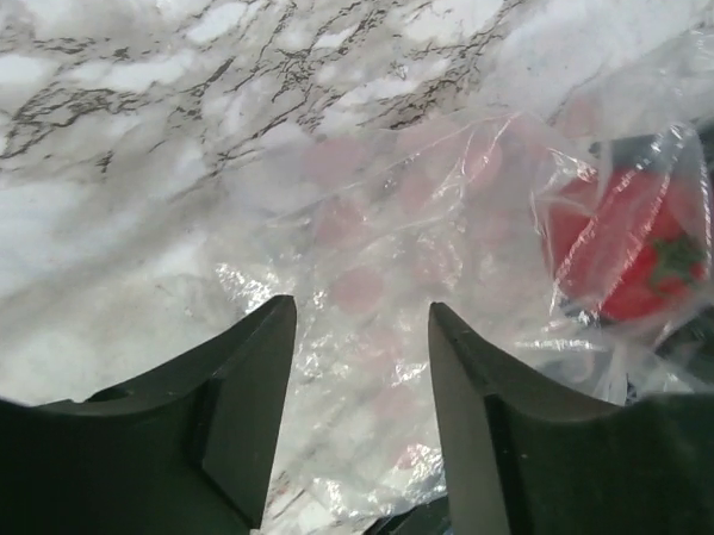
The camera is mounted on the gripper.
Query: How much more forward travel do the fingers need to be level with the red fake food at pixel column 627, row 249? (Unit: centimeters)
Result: 4.5 cm.
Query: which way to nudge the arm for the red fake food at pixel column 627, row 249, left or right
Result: Right.
